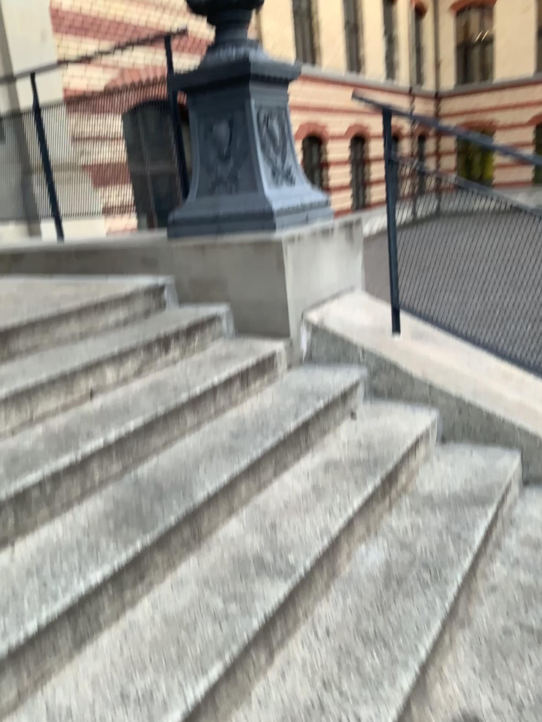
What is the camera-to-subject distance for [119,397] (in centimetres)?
209

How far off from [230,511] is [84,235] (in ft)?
8.36

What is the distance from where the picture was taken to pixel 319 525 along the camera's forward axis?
1.74 m

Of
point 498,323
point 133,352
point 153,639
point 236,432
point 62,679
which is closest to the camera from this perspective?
point 62,679

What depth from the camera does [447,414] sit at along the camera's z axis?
2.58 metres

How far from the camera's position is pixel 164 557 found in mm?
1611

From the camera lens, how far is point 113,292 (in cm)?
268

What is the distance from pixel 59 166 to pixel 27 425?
8.04 feet

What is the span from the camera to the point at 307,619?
1.60 m

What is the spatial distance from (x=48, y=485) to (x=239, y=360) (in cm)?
98

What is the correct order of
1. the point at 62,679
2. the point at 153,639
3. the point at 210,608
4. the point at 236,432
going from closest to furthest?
the point at 62,679 → the point at 153,639 → the point at 210,608 → the point at 236,432

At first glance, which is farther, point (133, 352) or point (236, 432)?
point (133, 352)

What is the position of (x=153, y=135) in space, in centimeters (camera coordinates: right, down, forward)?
(-64, -124, 332)

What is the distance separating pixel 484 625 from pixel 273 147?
221cm

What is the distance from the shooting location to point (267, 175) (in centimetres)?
290

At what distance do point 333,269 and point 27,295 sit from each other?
4.70 feet

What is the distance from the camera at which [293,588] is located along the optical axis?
5.21 ft

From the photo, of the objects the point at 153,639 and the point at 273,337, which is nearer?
the point at 153,639

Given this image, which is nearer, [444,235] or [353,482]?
[353,482]

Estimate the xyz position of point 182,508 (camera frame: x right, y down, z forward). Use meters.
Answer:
(-0.25, 0.41, 1.70)

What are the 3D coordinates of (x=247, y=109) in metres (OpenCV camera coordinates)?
(-0.11, -1.16, 2.81)

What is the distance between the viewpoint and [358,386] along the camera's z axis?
8.33 feet

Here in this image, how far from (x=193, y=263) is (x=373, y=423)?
1.14m
